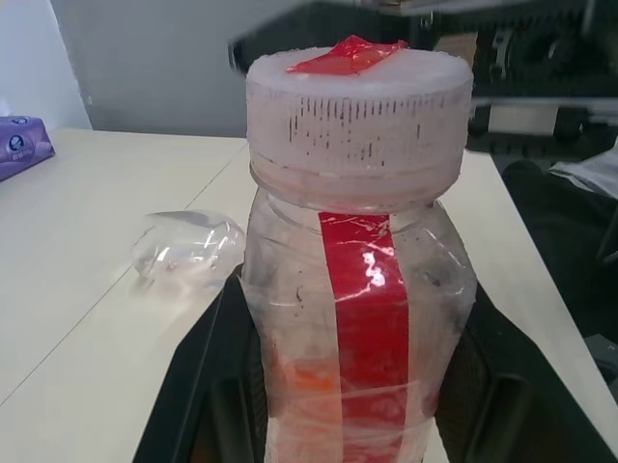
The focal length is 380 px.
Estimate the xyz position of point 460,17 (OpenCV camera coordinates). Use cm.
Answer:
(4.2, -6.0, 10.3)

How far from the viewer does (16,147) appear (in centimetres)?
52.4

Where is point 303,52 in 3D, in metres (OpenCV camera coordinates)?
(-0.001, -0.032, 0.066)

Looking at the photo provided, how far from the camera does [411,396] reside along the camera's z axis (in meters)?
0.066

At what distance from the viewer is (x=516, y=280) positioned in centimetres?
32.3

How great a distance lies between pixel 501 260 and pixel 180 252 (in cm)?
28.2

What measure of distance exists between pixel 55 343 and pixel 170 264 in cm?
9.9

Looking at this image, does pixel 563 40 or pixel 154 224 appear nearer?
pixel 563 40

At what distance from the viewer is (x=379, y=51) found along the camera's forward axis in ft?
0.211

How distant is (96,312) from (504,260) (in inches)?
13.97

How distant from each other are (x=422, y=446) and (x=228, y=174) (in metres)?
0.478

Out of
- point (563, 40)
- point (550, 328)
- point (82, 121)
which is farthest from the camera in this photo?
point (82, 121)

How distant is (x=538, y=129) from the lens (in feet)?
0.312

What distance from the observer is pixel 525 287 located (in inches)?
12.41

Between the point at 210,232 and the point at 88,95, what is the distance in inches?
24.66

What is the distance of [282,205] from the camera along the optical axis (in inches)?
2.50

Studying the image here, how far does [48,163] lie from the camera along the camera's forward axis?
0.562 metres

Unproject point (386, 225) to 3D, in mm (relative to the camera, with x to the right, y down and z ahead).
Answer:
(12, -1, 60)

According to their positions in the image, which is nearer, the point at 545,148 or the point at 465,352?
the point at 465,352

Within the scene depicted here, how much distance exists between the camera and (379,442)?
7.1cm

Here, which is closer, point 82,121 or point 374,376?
point 374,376

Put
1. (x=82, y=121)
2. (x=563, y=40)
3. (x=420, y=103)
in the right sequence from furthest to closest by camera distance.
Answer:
(x=82, y=121) > (x=563, y=40) > (x=420, y=103)

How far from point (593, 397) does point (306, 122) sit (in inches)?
10.90
